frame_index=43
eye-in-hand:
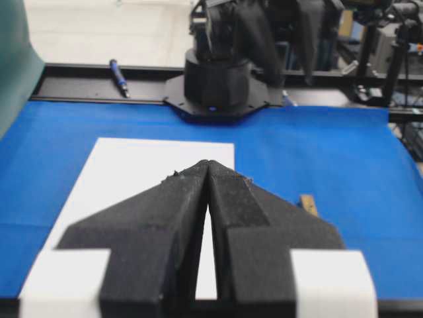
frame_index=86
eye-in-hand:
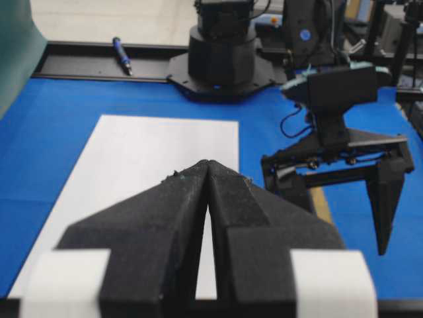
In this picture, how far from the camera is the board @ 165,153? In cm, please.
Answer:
Depth: 61 centimetres.
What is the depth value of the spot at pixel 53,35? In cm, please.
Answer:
Its depth is about 292 centimetres.
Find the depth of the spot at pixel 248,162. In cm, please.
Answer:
I'd estimate 60 centimetres.
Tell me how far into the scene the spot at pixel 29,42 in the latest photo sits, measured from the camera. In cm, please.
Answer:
I'd say 83 centimetres.
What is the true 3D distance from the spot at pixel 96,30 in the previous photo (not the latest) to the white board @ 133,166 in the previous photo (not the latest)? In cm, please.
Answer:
The distance is about 303 centimetres.
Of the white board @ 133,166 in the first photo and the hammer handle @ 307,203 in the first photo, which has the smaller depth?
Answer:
The hammer handle, it seems.
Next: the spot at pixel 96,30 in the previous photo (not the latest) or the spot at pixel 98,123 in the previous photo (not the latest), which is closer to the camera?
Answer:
The closer one is the spot at pixel 98,123 in the previous photo (not the latest).
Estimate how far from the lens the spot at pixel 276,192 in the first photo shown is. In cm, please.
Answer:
The depth is 60 centimetres.
